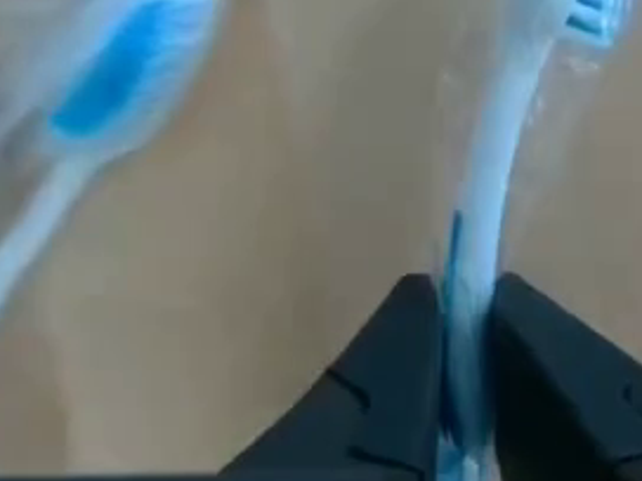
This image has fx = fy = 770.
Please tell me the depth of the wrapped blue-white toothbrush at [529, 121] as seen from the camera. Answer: 4.4 inches
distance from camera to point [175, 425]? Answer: 5.0 inches
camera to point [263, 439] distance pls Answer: 2.5 inches
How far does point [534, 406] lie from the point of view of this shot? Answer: 3.1 inches
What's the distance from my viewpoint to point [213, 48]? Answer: 4.8 inches
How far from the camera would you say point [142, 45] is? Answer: 4.7 inches
